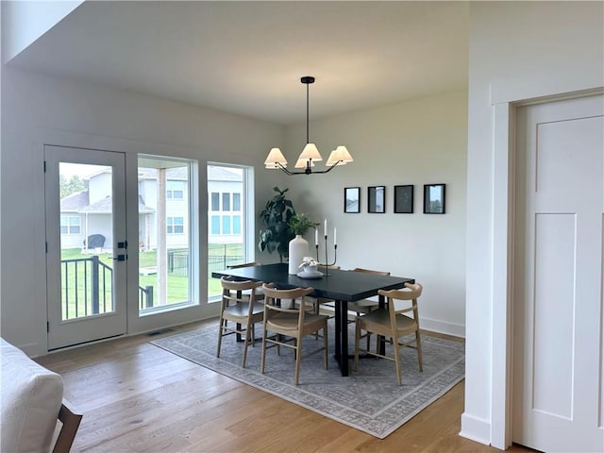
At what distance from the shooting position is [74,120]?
165 inches

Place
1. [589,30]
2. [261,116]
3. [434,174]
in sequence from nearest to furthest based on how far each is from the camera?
[589,30] < [434,174] < [261,116]

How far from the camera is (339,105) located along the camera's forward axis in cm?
515

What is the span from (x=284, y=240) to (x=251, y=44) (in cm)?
310

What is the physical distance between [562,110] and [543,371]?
150 cm

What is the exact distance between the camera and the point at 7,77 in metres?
3.76

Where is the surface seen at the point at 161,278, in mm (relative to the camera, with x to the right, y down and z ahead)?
(-1781, 666, 5102)

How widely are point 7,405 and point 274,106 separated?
4546mm

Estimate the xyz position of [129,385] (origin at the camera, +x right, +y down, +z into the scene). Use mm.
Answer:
(-1404, 1297, 3273)

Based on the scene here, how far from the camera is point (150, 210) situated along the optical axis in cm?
494

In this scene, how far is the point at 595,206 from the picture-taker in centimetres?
214

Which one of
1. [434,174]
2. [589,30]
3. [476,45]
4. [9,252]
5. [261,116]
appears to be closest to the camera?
[589,30]

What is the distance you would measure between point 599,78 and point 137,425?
3384mm

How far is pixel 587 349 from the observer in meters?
2.19

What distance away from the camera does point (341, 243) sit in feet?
18.8

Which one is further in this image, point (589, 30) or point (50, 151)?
point (50, 151)

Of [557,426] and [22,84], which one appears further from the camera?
[22,84]

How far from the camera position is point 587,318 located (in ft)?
7.16

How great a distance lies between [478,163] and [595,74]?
2.33ft

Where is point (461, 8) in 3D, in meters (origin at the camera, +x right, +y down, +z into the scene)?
(1.06, -1.44, 2.66)

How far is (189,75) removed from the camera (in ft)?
13.0

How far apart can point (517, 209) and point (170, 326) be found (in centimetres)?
415

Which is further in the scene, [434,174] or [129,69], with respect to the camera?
[434,174]
